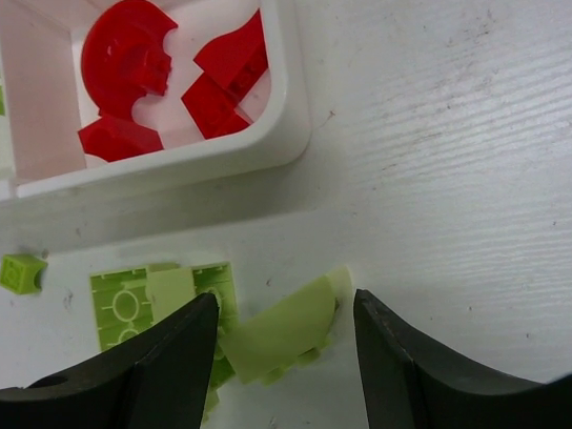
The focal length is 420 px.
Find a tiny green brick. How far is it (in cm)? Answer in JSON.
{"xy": [21, 272], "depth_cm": 20.2}
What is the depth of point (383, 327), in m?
0.105
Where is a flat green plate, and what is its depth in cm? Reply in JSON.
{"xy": [124, 305], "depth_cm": 17.1}
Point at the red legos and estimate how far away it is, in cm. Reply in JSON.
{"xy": [129, 55], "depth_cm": 16.5}
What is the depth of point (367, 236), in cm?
16.1
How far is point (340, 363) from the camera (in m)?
0.166
